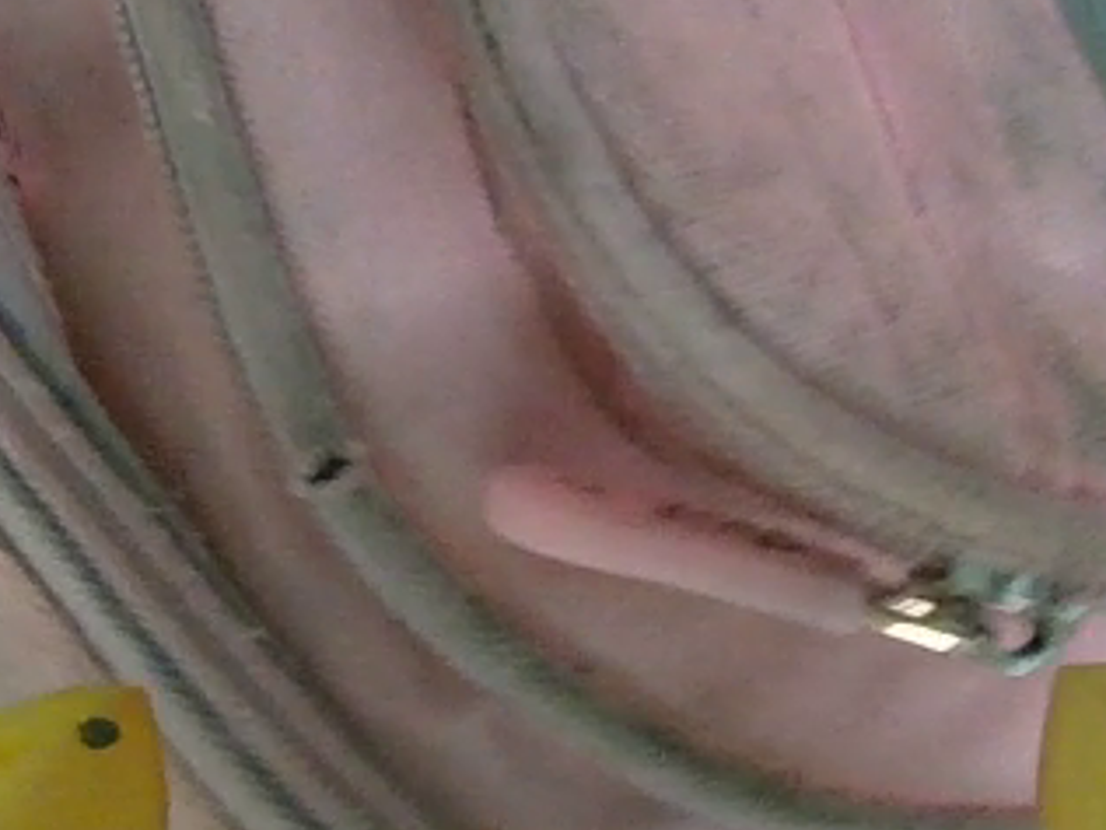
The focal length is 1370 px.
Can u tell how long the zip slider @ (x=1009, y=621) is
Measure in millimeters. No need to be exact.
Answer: 14 millimeters
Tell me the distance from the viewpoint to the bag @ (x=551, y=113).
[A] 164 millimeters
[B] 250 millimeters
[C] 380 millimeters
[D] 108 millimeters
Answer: [D]
